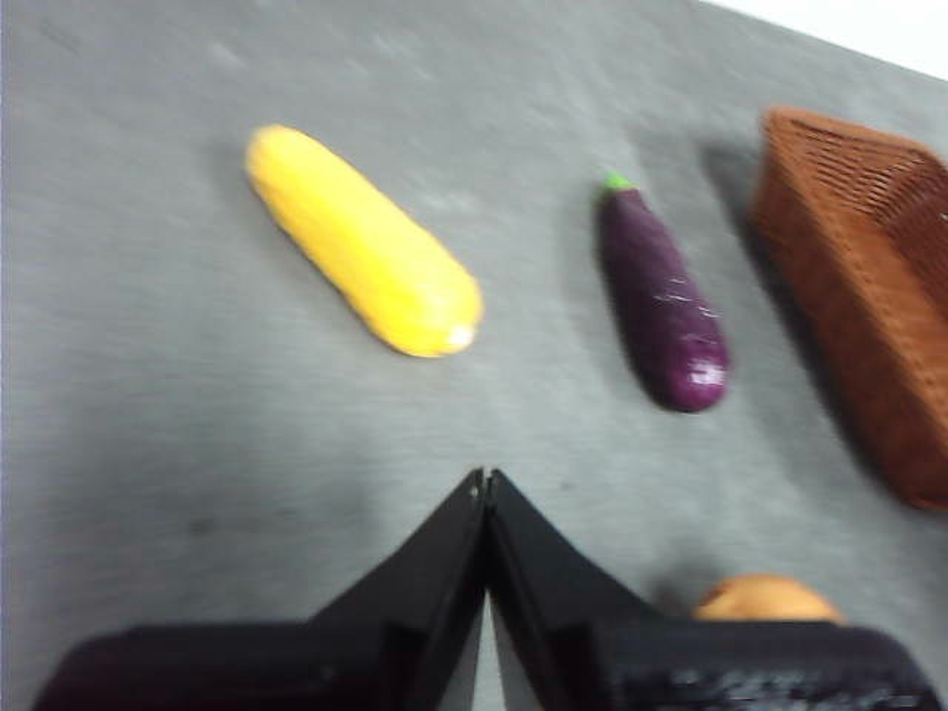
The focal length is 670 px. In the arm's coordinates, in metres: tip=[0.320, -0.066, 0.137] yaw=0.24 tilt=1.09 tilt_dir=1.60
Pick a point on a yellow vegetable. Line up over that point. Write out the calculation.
Yellow vegetable: pixel (403, 282)
Spot straight below the gripper: (342, 664)
Error right in the picture ≈ -0.002 m
Error up in the picture ≈ 0.140 m
Picture right, in the arm's axes = (cos(yaw), sin(yaw)) = (cos(0.24), sin(0.24)) = (0.971, 0.238)
Picture up, in the arm's axes = (-sin(yaw), cos(yaw)) = (-0.238, 0.971)
Move = error right × picture right + error up × picture up = -0.002 × (0.971, 0.238) + 0.140 × (-0.238, 0.971) = (-0.035, 0.135) m
New position = tip + move = (0.320, -0.066) + (-0.035, 0.135) = (0.285, 0.069) m
Length of the move = √((-0.035)² + 0.135²) = 0.139 m
Lined up before the move (within 0.02 m)? 0.139 ≥ 0.02, so no
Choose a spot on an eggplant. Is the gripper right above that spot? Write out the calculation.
Eggplant: pixel (670, 329)
Spot straight below the gripper: (342, 664)
Error right in the picture ≈ 0.134 m
Error up in the picture ≈ 0.160 m
Picture right, in the arm's axes = (cos(yaw), sin(yaw)) = (cos(0.24), sin(0.24)) = (0.971, 0.238)
Picture up, in the arm's axes = (-sin(yaw), cos(yaw)) = (-0.238, 0.971)
Move = error right × picture right + error up × picture up = 0.134 × (0.971, 0.238) + 0.160 × (-0.238, 0.971) = (0.092, 0.187) m
New position = tip + move = (0.320, -0.066) + (0.092, 0.187) = (0.412, 0.121) m
Length of the move = √(0.092² + 0.187²) = 0.208 m
Lined up (within 0.02 m)? 0.208 ≥ 0.02, so no
